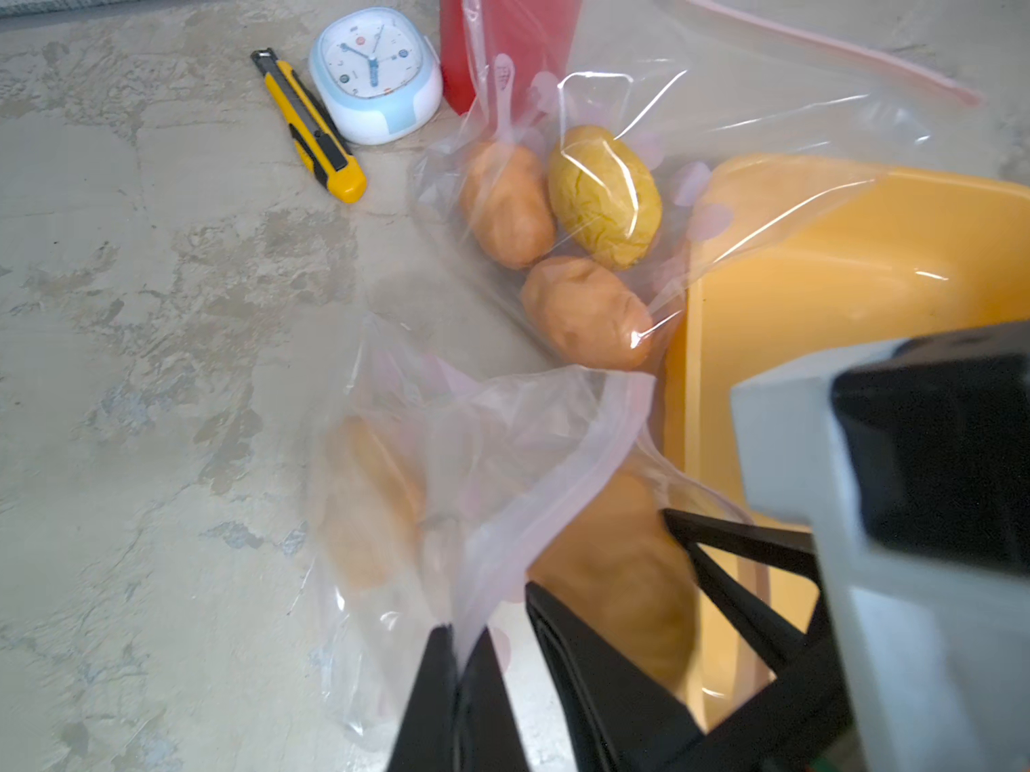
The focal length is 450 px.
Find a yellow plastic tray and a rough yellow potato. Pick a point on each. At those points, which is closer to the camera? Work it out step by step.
Yellow plastic tray: at (942, 252), depth ≈ 33.3 cm
Rough yellow potato: at (604, 196), depth ≈ 27.2 cm
Compare the depths: 27.2 < 33.3
Answer: rough yellow potato
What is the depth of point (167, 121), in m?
0.388
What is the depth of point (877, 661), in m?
0.074
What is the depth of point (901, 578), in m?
0.070
